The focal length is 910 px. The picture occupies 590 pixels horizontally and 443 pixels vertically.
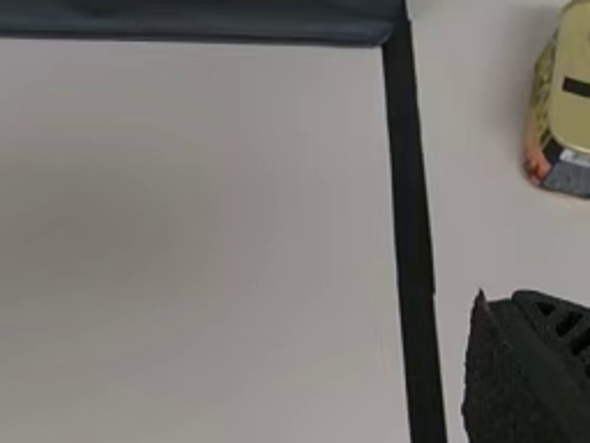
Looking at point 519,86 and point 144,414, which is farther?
point 519,86

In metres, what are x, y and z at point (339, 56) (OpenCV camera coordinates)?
(0.026, -0.097, 0.542)

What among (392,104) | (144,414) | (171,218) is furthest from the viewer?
(392,104)

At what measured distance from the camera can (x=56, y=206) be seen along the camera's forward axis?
481 millimetres

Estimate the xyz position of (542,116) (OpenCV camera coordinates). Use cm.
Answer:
(12.9, -5.5, 48.9)

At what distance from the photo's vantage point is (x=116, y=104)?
514mm

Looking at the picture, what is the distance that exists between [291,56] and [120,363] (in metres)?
0.21

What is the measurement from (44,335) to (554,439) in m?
0.39

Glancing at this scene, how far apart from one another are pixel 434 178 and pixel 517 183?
0.05 m

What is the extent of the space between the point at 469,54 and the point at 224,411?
0.856 feet

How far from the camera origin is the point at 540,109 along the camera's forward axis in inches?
19.59

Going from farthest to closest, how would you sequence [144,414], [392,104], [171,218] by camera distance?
[392,104], [171,218], [144,414]

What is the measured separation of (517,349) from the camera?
0.333ft

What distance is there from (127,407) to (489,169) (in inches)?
9.37

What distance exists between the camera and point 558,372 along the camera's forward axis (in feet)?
0.32

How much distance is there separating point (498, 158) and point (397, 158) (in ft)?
0.19

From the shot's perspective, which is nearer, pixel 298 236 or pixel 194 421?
pixel 194 421

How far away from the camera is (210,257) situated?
1.562 feet

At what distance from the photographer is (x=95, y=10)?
519 millimetres

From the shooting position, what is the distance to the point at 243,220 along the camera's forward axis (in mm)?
488

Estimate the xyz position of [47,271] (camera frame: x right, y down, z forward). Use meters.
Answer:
(-0.129, 0.026, 0.464)

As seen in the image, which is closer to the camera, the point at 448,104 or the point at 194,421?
the point at 194,421

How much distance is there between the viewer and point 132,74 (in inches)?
20.61
